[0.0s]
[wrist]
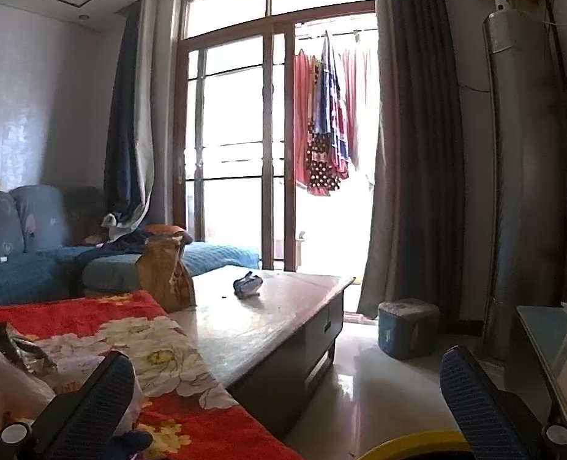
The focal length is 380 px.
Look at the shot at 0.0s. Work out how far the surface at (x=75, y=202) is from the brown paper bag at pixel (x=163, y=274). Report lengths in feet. 8 feet.
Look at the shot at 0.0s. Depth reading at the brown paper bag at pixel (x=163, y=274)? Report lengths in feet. 4 feet.
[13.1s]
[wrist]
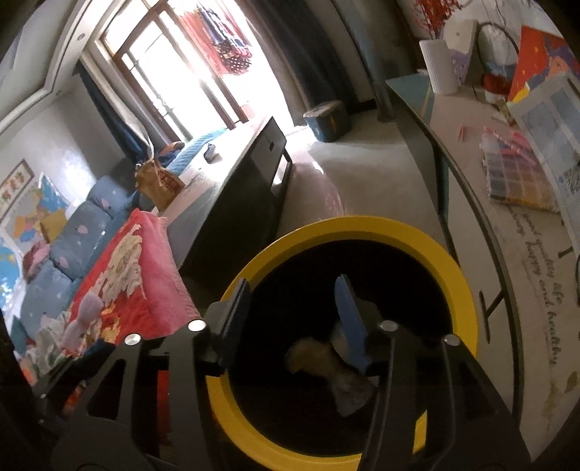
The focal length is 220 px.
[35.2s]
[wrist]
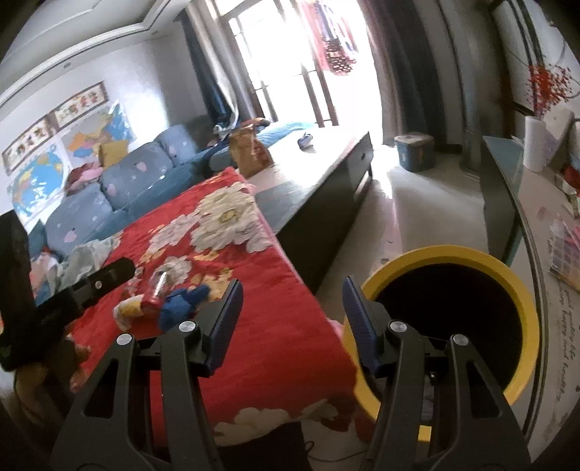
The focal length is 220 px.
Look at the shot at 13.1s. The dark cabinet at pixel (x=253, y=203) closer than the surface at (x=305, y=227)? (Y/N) N.
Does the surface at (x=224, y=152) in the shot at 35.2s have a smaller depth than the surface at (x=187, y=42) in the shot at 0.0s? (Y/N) Y.
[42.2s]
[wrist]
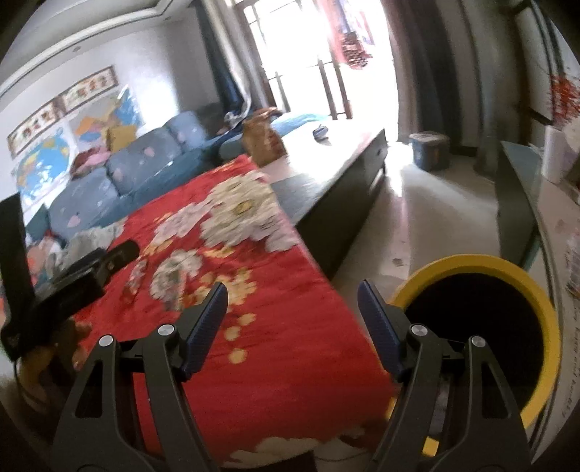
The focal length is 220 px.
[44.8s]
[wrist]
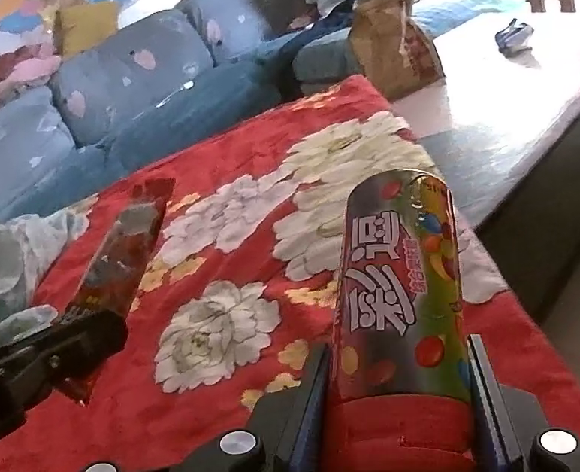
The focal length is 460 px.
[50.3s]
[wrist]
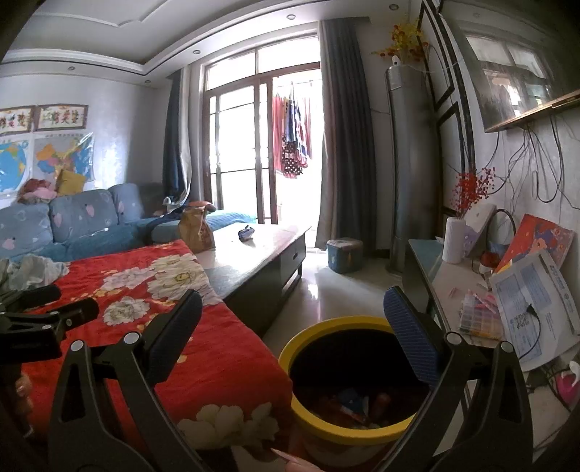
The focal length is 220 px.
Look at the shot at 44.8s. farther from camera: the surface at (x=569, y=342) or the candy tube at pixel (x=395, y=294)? The surface at (x=569, y=342).
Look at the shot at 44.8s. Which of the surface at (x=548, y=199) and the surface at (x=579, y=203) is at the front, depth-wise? The surface at (x=548, y=199).
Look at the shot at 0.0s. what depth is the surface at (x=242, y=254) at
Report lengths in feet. 8 feet.
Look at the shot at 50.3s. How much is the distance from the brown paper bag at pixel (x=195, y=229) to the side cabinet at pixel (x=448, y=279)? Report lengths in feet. 4 feet.
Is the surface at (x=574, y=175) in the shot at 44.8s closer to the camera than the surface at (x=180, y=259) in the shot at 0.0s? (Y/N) Y.
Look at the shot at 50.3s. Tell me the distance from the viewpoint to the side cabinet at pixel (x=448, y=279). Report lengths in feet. 2 feet.
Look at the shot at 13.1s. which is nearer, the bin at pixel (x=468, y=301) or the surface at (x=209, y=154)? The bin at pixel (x=468, y=301).
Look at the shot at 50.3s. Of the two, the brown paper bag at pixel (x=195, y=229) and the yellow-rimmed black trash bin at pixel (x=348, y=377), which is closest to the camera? The yellow-rimmed black trash bin.
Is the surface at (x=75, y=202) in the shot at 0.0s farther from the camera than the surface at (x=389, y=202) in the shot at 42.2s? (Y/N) Y.
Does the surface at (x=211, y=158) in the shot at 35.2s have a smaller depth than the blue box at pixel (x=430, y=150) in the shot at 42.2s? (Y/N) N.
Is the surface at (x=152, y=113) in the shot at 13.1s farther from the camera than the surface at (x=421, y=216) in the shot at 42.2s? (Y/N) Y.
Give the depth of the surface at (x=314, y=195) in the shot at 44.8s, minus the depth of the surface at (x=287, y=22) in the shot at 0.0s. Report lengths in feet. -7 feet.
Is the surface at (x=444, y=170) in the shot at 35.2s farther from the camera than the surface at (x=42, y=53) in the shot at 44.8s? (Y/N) N.
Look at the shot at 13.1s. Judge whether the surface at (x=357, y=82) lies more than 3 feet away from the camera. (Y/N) Y.
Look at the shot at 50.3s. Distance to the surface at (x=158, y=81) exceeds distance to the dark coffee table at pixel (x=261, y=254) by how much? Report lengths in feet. 5 feet.
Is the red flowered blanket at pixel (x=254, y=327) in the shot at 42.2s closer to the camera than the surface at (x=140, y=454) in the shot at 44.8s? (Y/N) Y.
